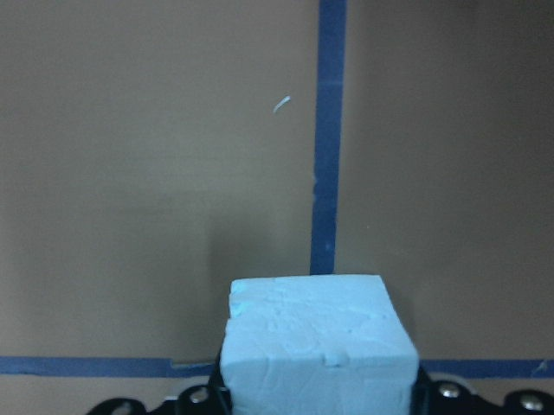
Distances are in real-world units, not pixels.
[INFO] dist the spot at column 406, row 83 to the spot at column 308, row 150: 44 mm
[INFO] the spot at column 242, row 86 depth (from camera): 150 mm
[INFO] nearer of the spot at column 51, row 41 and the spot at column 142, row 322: The spot at column 51, row 41
